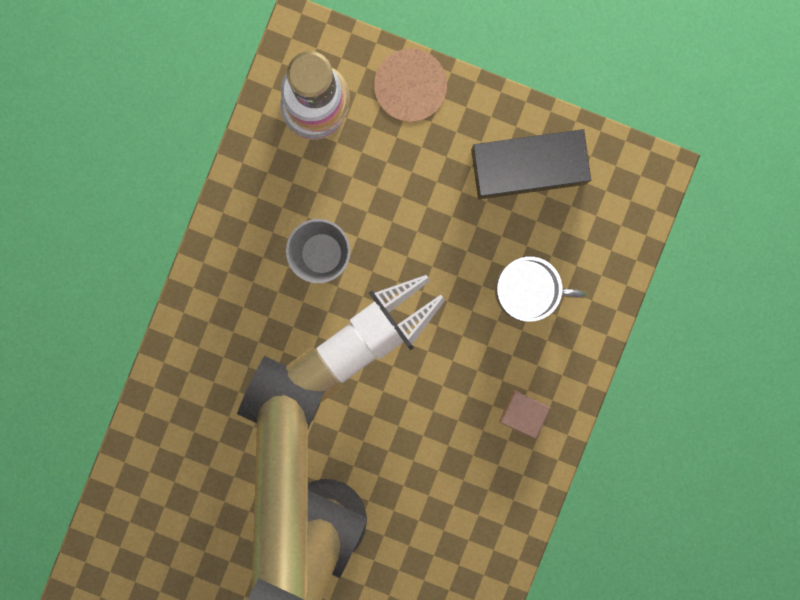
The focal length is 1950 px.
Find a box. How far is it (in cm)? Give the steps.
Location: (531, 164)
Endpoints: (474, 172), (587, 156)
Span in the image = √((587 − 474)² + (172 − 156)²) = 114 px
Physical span ≈ 14.4 cm
Depth = focal length × physical span / span in the image = 1950 × 14.4 / 114 = 246.3 cm
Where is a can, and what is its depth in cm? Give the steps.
Location: (311, 79)
Endpoints: (292, 89), (331, 70)
Span in the image = √((331 − 292)² + (89 − 70)²) = 43 px
Physical span ≈ 5.1 cm
Depth = focal length × physical span / span in the image = 1950 × 5.1 / 43 = 231.3 cm
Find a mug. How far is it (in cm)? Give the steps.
Location: (531, 289)
Endpoints: (523, 258), (549, 313)
Span in the image = √((549 − 523)² + (313 − 258)²) = 61 px
Physical span ≈ 8.0 cm
Depth = focal length × physical span / span in the image = 1950 × 8.0 / 61 = 255.7 cm
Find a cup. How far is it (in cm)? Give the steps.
Location: (318, 251)
Endpoints: (286, 251), (349, 251)
Span in the image = 349 − 286 = 63 px
Physical span ≈ 8.4 cm
Depth = focal length × physical span / span in the image = 1950 × 8.4 / 63 = 260.0 cm
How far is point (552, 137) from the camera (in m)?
2.466
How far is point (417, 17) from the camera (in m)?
3.226
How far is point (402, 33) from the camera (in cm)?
322.6
